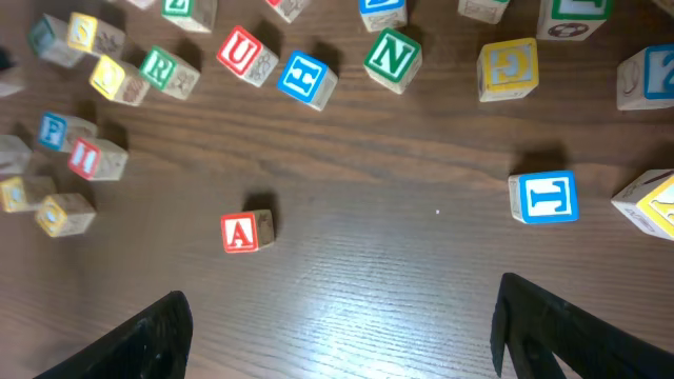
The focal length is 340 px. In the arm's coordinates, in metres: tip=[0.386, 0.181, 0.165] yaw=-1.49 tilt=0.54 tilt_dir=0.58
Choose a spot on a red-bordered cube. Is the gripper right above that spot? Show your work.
Red-bordered cube: pixel (239, 226)
Going straight down, the gripper lands at: (396, 242)
Gap right in the image ≈ -0.114 m
Gap up in the image ≈ 0.011 m
Image right, in the arm's axes = (cos(yaw), sin(yaw)) = (cos(-1.49), sin(-1.49)) = (0.081, -0.997)
Image up, in the arm's axes = (-sin(yaw), cos(yaw)) = (0.997, 0.081)
Move = gap right × image right + gap up × image up = -0.114 × (0.081, -0.997) + 0.011 × (0.997, 0.081) = (0.002, 0.115) m
New position = tip + move = (0.386, 0.181) + (0.002, 0.115) = (0.388, 0.296) m
Length of the move = √(0.002² + 0.115²) = 0.115 m
Lined up (within 0.02 m)? 0.115 ≥ 0.02, so no
